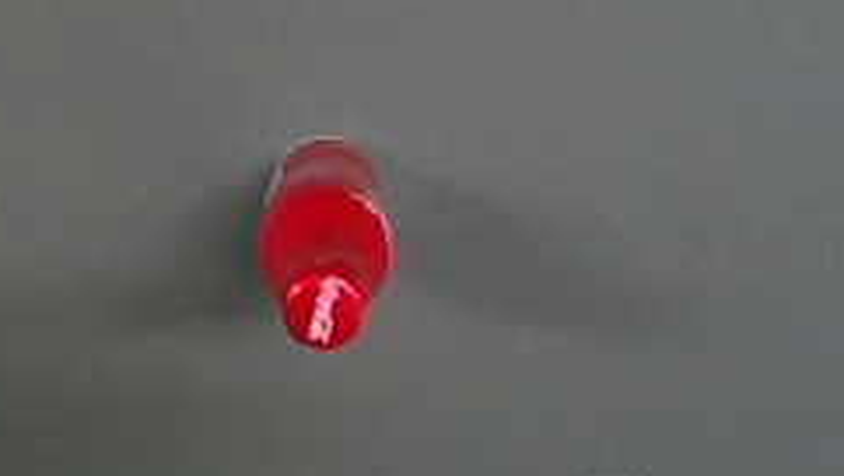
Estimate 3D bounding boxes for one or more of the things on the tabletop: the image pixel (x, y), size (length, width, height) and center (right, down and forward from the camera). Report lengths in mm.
- red bottle: [323, 246]; [44, 43, 184]; [-40, -10, 542] mm

